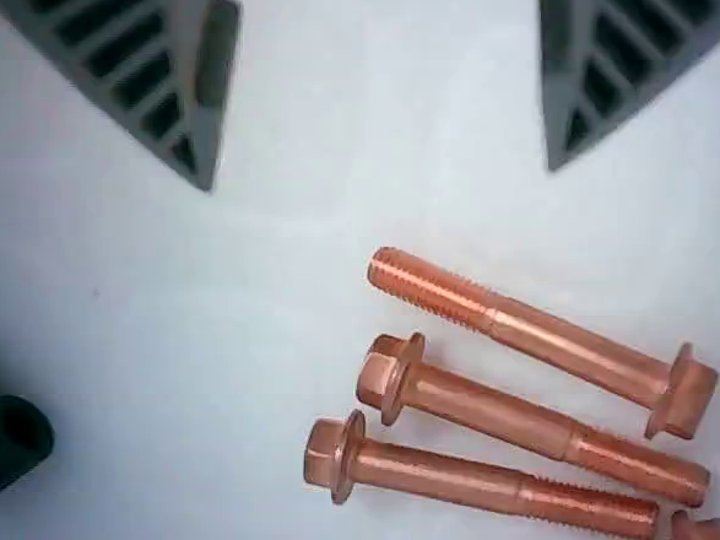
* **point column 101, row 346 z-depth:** 20 cm
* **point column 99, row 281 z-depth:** 20 cm
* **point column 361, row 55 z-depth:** 21 cm
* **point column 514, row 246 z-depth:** 22 cm
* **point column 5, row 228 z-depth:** 20 cm
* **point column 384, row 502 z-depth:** 21 cm
